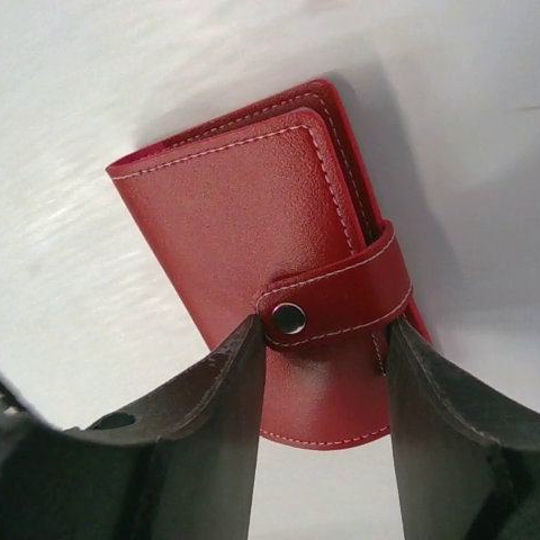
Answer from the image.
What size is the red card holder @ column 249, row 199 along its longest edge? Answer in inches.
I make the red card holder @ column 249, row 199 about 4.3 in.
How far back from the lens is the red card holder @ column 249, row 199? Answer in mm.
128 mm, roughly.
